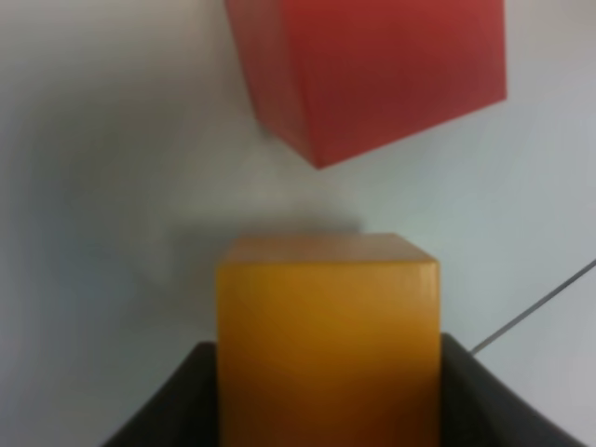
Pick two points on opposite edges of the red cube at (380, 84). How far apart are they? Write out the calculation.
Physical size ≈ 5.4 cm
Endpoints: (247, 84), (506, 84)
Size in pixels = 506 - 247 = 259 px
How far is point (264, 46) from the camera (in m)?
0.106
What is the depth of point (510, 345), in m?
0.205
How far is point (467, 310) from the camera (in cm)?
18.8
